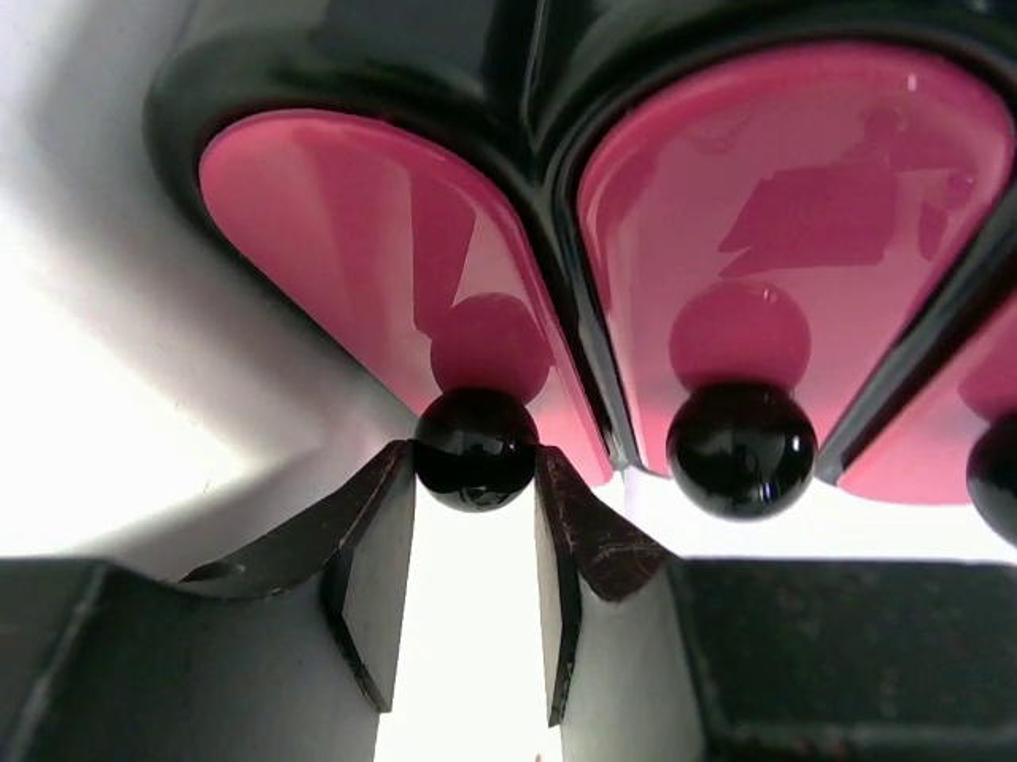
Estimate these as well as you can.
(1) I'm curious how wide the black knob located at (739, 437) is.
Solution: 28 mm
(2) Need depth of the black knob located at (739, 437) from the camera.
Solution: 118 mm
